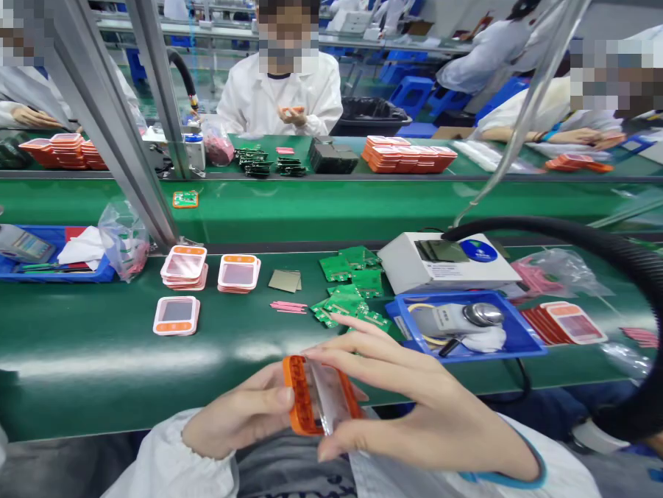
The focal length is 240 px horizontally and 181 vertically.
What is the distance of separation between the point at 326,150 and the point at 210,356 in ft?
2.538

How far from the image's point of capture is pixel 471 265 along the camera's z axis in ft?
1.616

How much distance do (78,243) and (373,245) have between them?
0.612 meters

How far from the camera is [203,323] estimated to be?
0.361 metres

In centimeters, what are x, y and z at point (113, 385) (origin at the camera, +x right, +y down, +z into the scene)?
(-30.0, 26.0, 25.3)

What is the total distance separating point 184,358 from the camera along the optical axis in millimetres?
313

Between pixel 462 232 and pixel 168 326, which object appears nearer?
pixel 168 326

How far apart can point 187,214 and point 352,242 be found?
596 millimetres

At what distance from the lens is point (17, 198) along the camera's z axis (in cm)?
45.7

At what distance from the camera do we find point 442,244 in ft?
1.639

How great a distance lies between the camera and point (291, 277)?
0.471 meters

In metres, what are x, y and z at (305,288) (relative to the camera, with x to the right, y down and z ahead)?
(-0.051, 0.103, 0.469)

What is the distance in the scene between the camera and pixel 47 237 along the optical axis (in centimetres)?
31.7

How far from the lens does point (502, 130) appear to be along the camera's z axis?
123.4cm

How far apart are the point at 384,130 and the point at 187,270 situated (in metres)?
1.467

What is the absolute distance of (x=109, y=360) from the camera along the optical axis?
0.890 ft

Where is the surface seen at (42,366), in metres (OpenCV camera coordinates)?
(-0.416, 0.233, 0.231)

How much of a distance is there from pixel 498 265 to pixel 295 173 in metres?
0.548

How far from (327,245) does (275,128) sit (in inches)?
33.73
